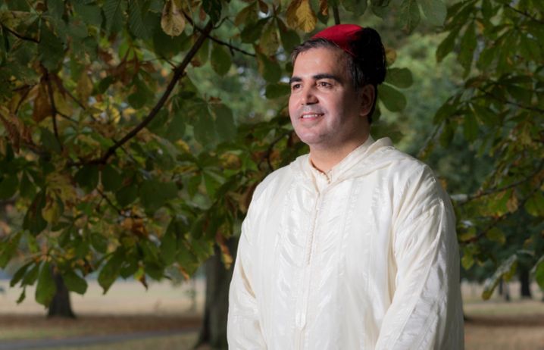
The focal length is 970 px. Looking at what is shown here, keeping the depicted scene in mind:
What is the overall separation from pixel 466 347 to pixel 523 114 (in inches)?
510

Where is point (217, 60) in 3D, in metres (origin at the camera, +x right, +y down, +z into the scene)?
(-0.26, -0.56, 4.72)

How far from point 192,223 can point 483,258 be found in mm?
2199

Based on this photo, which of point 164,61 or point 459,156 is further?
point 459,156

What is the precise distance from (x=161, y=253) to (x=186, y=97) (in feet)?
2.58

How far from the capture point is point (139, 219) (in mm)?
5105

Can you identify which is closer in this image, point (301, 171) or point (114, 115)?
point (301, 171)

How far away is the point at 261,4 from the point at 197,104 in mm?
587

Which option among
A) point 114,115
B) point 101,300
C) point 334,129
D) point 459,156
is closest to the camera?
point 334,129

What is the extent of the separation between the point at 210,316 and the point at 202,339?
60 cm

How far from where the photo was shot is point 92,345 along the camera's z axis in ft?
60.1

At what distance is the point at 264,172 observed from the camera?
4.63m

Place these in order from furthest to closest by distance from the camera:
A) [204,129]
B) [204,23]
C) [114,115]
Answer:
[204,23], [114,115], [204,129]

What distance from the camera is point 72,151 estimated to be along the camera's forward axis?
491 centimetres

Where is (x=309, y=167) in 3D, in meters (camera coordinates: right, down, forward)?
(0.10, -0.02, 2.65)

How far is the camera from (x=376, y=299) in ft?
7.89

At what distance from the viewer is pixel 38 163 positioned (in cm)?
466

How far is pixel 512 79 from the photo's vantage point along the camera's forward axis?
4844 mm

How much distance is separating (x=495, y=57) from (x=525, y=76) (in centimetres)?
52

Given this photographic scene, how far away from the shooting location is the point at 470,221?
5938 millimetres

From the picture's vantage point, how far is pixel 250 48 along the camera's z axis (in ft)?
40.2

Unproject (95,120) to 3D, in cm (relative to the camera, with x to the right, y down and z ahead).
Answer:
(-95, -29, 521)

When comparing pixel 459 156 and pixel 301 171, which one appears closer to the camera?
pixel 301 171
